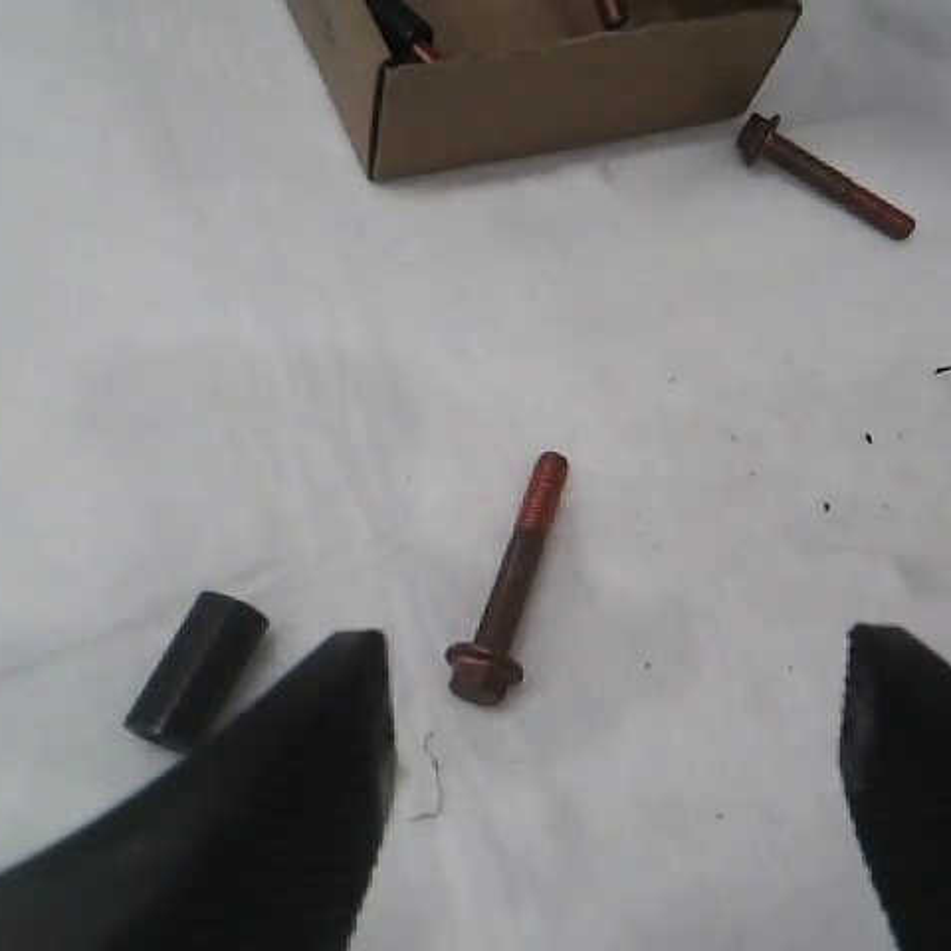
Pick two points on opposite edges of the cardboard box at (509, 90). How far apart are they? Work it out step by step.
Real span ~ 15.2 cm
Endpoints: (329, 90), (755, 90)
Span in pixels = 755 - 329 = 426 px
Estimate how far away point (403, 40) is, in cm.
32.3
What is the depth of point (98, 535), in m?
0.24
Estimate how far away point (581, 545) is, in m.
0.28
